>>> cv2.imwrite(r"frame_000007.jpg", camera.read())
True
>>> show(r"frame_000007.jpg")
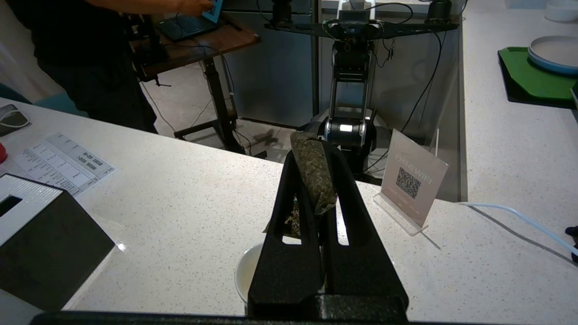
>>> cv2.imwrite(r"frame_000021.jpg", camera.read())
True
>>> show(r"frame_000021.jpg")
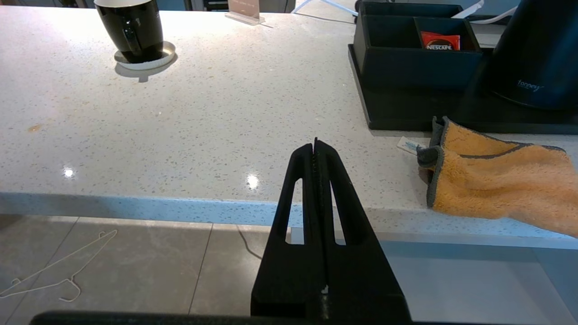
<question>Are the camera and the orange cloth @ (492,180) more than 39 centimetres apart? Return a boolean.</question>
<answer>False</answer>
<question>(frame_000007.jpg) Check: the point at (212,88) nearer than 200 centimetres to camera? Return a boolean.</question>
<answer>True</answer>
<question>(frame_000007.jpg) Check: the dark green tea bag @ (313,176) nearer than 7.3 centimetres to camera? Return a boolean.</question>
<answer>False</answer>
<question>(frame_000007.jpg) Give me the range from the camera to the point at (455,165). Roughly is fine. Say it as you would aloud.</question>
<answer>Sixty-eight centimetres.</answer>
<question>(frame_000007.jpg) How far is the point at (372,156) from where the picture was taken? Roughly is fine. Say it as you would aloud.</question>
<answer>One hundred forty-five centimetres.</answer>
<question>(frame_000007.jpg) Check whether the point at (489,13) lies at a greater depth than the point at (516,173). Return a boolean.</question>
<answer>True</answer>
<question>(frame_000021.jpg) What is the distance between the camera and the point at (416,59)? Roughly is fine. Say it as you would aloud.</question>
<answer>Forty-one centimetres.</answer>
